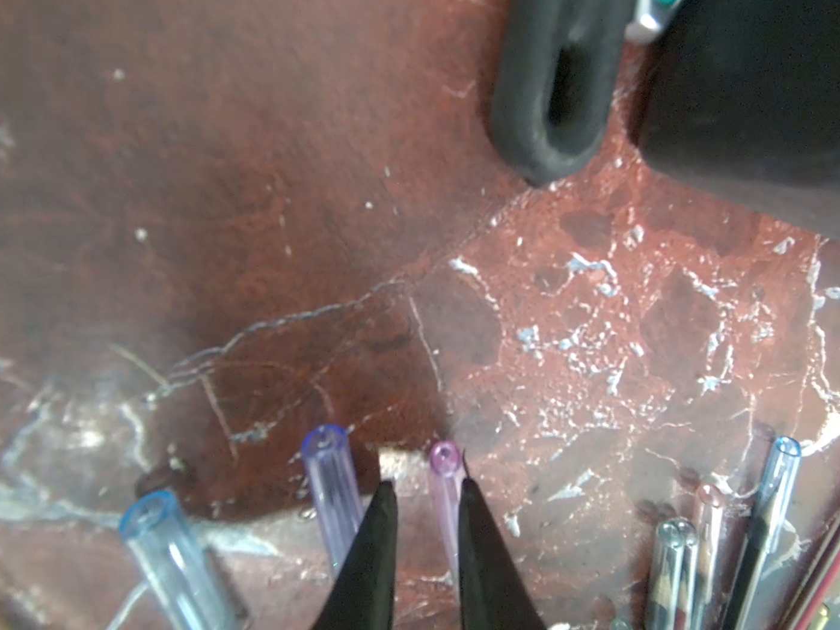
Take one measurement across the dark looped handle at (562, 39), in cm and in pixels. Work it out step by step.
Real size ≈ 2.2 cm
Edge pixels: (507, 28), (621, 52)
Size in the image = √((621 - 507)² + (52 - 28)²) = 116 px
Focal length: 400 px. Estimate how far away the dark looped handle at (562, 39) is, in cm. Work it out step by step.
Depth = focal length × real size / size in the image = 400 × 2.2 / 116 = 7.6 cm
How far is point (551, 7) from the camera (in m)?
0.073
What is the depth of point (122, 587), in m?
0.084
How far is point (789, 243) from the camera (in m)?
0.137
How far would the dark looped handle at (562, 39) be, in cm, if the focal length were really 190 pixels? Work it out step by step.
Depth = focal length × real size / size in the image = 190 × 2.2 / 116 = 3.6 cm
